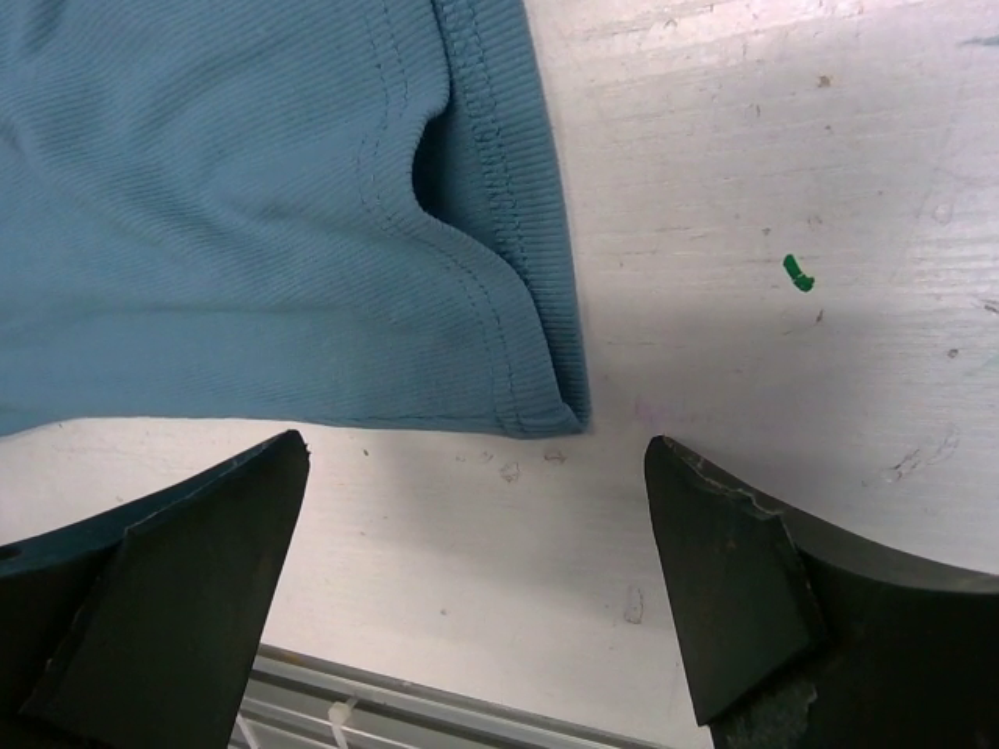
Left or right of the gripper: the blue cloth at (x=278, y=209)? left
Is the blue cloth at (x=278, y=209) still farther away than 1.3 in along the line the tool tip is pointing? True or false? true
